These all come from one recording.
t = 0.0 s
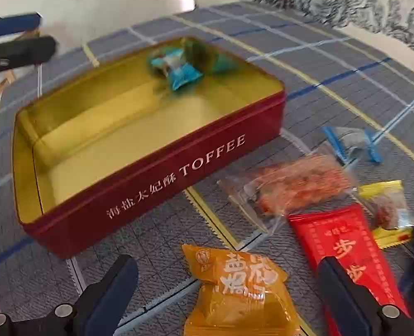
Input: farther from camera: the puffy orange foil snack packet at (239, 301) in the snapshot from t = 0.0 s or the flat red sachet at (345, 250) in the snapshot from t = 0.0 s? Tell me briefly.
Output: The flat red sachet is the more distant one.
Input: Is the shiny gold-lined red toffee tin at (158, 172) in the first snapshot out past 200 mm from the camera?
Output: no
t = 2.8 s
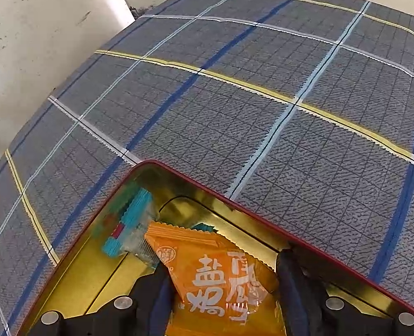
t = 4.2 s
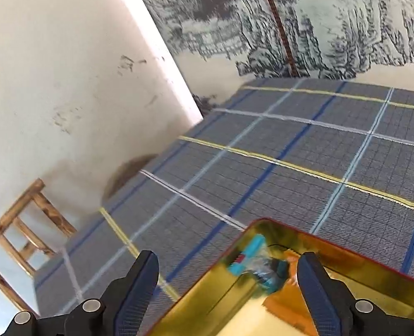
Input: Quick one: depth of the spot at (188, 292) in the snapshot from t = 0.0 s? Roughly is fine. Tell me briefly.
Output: Around 151 mm.
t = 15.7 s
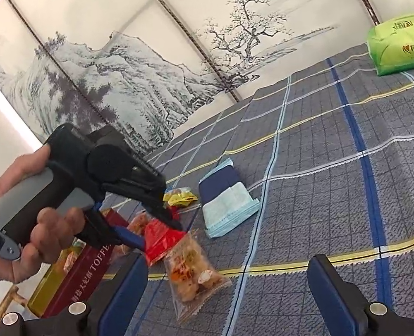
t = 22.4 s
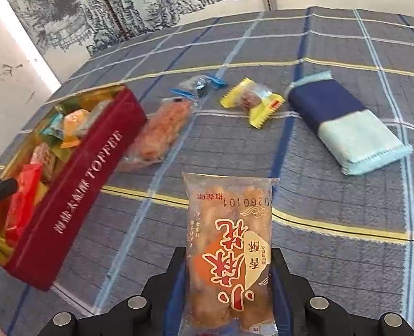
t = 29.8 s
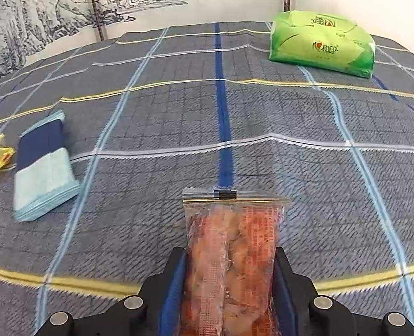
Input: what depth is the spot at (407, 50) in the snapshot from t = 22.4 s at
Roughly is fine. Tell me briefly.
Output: The spot at (407, 50) in the snapshot from t = 22.4 s sits about 255 mm away.
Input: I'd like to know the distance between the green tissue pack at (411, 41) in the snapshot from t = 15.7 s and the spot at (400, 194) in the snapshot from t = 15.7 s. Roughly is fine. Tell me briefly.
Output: About 243 mm.
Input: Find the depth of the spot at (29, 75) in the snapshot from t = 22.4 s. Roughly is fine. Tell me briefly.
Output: That's 949 mm.
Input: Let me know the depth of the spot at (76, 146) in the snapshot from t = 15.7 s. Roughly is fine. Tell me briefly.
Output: Maybe 201 mm.
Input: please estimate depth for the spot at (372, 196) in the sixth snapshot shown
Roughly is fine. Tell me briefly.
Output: It's 145 mm away.
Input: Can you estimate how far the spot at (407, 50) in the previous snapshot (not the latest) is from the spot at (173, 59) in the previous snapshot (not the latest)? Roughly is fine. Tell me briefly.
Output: Somewhere around 382 mm.
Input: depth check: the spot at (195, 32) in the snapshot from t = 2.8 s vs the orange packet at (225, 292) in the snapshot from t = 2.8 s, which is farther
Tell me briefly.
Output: The farther one is the spot at (195, 32) in the snapshot from t = 2.8 s.
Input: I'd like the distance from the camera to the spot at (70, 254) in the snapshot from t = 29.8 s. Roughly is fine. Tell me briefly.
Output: About 137 mm.
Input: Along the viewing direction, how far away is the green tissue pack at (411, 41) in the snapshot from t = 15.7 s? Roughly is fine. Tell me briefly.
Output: Roughly 223 mm from the viewpoint.
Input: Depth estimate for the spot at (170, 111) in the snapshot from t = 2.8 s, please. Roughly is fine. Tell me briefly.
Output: Close to 226 mm.
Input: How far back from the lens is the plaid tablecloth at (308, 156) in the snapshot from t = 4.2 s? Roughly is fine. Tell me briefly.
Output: About 331 mm from the camera.
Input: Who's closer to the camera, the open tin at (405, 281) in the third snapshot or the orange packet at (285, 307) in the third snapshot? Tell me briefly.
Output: The open tin is the nearer one.
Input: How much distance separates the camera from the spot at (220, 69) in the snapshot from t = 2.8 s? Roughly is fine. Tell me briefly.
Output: The camera is 241 mm from the spot at (220, 69) in the snapshot from t = 2.8 s.
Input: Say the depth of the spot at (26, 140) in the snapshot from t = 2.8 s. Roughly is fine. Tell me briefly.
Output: Roughly 299 mm from the viewpoint.
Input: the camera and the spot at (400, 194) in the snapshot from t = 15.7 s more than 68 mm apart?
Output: yes
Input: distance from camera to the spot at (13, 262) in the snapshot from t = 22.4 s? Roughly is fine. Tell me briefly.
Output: 155 mm, roughly.
